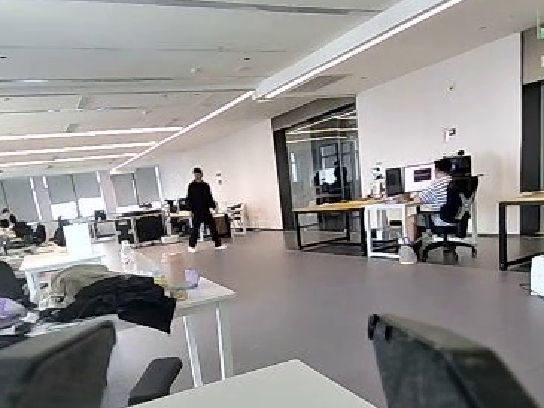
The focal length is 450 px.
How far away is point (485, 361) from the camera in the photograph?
0.225 feet

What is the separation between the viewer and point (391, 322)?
89mm

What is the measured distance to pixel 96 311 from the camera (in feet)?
4.66

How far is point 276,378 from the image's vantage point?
2.708ft

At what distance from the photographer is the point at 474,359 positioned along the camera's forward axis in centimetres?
6.8
